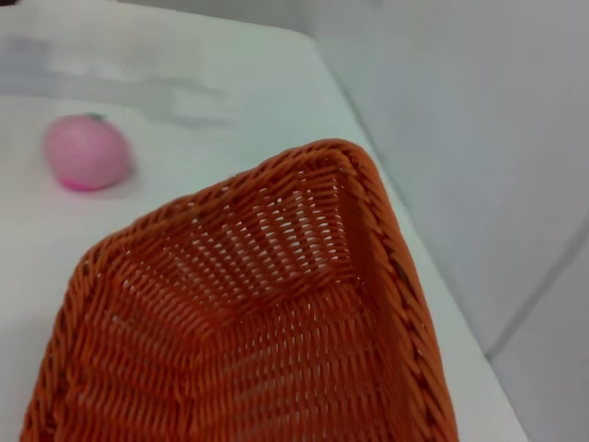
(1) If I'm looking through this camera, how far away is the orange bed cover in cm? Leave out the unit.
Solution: Not found
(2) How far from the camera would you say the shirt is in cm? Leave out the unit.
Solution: Not in view
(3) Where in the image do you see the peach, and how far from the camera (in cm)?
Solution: (x=86, y=153), 43.9 centimetres
